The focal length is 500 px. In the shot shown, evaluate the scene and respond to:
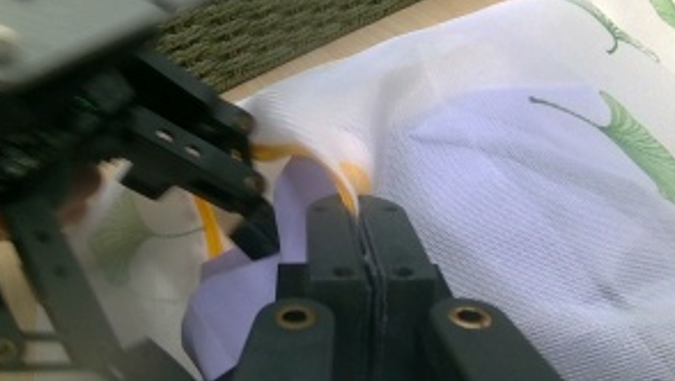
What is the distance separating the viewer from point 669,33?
1.017 feet

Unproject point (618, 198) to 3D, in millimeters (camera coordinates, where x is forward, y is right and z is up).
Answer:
(228, 124, -4)

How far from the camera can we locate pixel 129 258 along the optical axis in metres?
0.234

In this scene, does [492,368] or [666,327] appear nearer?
[492,368]

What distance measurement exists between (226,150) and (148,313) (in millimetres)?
92

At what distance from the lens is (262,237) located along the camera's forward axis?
0.165 meters

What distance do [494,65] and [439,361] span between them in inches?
8.57

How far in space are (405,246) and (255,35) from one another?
25.7 centimetres

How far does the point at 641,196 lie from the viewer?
0.231 m

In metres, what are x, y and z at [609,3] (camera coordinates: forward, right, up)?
(0.314, 0.164, 0.113)

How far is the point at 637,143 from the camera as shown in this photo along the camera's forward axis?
25.4 cm

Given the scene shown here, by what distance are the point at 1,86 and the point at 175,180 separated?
0.079 metres

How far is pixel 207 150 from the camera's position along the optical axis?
0.155 m

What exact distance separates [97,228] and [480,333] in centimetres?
22.2

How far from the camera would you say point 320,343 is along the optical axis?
65mm

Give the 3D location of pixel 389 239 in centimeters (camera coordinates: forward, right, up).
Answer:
(9.0, 0.9, -0.9)

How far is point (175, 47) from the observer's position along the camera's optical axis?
28.9cm

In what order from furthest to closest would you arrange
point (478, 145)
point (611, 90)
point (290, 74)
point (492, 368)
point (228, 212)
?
point (290, 74)
point (611, 90)
point (478, 145)
point (228, 212)
point (492, 368)

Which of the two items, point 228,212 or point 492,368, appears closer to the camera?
point 492,368

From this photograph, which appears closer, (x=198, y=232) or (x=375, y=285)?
(x=375, y=285)

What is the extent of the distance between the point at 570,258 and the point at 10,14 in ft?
0.639

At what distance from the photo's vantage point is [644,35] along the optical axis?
12.02 inches

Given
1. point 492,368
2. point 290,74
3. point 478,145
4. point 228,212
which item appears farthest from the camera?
point 290,74
